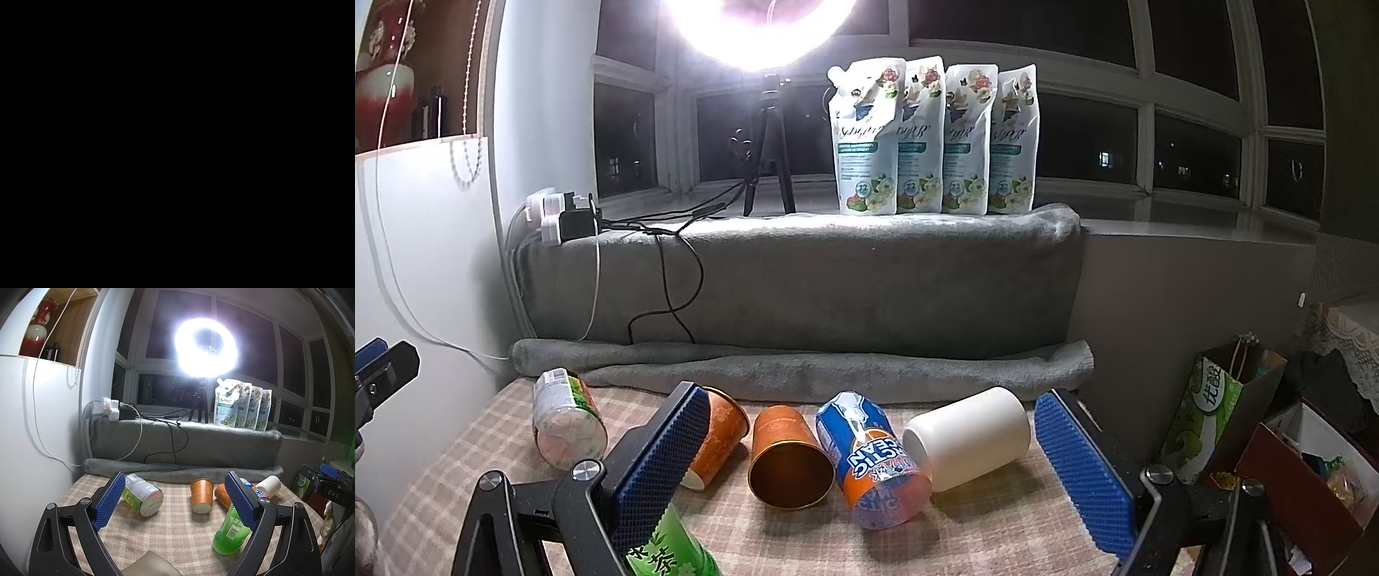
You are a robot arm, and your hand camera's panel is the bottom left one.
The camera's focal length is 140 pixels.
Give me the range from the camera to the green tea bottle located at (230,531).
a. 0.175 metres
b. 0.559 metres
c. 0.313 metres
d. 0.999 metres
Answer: a.
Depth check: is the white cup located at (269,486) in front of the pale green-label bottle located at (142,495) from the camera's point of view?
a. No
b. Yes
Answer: a.
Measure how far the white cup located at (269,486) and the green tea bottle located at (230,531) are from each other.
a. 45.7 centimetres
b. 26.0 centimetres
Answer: b.
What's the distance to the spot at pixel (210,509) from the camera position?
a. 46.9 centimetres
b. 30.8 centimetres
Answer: b.
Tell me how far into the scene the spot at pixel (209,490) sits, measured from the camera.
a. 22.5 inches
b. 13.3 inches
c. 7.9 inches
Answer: b.
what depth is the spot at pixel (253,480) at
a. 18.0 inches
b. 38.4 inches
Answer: a.
